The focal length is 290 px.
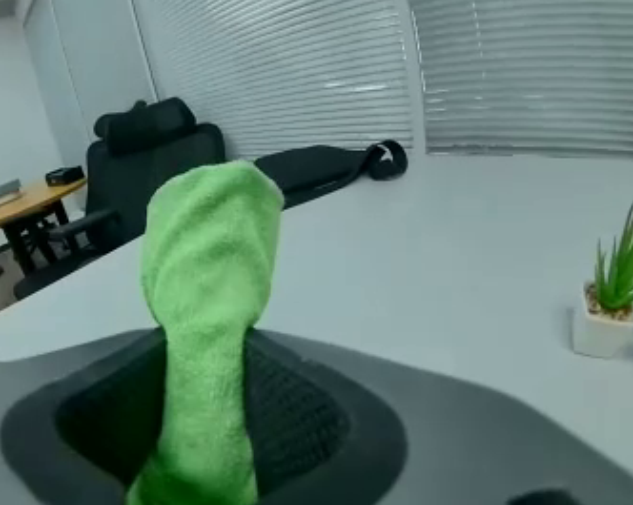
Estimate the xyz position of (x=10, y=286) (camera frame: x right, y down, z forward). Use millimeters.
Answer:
(-2265, 425, 1426)

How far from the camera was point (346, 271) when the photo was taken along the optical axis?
386mm

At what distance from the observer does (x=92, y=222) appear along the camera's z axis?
0.696 metres

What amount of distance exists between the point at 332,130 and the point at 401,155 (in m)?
0.249

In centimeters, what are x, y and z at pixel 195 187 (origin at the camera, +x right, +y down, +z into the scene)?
(-4.7, -2.5, 10.5)

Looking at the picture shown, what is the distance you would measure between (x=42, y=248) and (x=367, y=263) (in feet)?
4.666

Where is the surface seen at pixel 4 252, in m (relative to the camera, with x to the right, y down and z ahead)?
(-3.123, 0.200, 1.855)

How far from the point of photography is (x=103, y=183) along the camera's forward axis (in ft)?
2.806

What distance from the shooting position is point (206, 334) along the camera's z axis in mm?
96

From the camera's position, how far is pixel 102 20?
0.886 meters

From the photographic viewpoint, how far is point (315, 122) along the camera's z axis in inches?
33.21

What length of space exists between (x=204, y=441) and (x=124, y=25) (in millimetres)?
1580

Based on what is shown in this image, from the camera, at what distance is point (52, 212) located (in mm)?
1203

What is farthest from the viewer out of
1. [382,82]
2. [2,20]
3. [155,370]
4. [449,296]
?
[2,20]

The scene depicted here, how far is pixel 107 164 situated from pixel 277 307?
96.2 cm

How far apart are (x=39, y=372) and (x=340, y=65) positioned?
0.869 m

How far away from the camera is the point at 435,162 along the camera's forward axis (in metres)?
0.693

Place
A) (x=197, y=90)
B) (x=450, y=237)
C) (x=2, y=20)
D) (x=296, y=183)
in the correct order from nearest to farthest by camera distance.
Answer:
(x=450, y=237) < (x=296, y=183) < (x=197, y=90) < (x=2, y=20)

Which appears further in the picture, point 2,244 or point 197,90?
point 2,244

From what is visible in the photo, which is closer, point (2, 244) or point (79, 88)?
point (79, 88)

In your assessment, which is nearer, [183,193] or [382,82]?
[183,193]

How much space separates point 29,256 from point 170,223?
1854mm

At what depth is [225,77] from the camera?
33.86 inches
